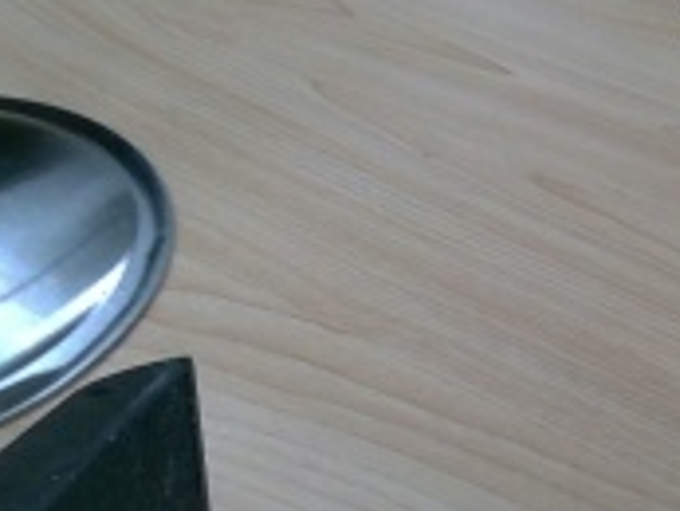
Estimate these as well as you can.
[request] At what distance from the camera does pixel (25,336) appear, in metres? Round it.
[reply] 0.23 m.
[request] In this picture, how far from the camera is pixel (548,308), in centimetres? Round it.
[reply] 24 cm.
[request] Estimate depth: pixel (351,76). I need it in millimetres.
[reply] 326 mm.
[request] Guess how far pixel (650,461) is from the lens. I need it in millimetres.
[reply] 200 mm.
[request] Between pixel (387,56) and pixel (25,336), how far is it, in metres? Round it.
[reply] 0.17 m.
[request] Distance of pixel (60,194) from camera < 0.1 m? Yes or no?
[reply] No.
